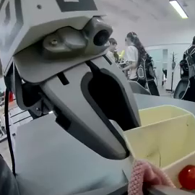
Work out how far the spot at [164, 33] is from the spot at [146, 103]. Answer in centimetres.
~549.6 centimetres
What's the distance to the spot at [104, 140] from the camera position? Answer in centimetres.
8.5 centimetres, roughly.
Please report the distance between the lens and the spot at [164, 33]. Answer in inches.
The depth is 169.2 inches.
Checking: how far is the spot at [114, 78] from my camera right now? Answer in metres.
It's 0.129 metres away.
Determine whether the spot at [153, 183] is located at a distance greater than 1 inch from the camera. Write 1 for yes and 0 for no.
1
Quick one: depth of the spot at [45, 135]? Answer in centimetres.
About 40.2 centimetres from the camera.
